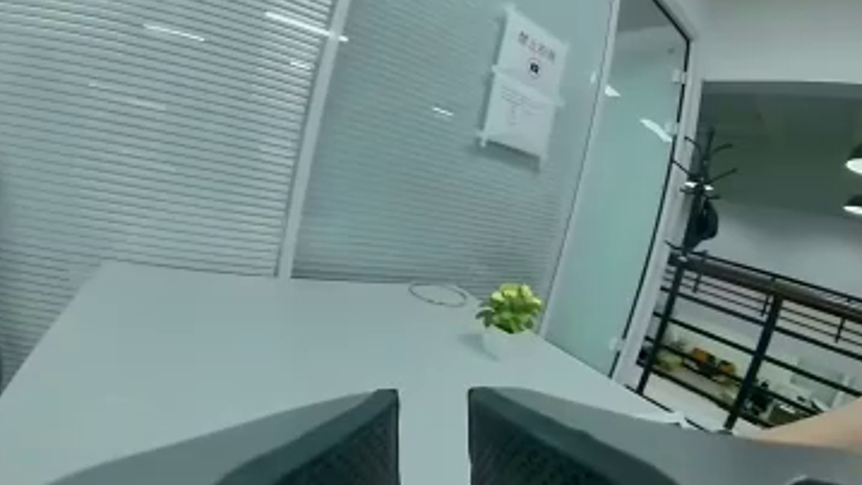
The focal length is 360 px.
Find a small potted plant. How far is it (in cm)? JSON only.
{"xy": [507, 318], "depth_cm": 69.8}
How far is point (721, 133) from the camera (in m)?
2.408
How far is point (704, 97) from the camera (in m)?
2.013
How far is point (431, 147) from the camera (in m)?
1.058
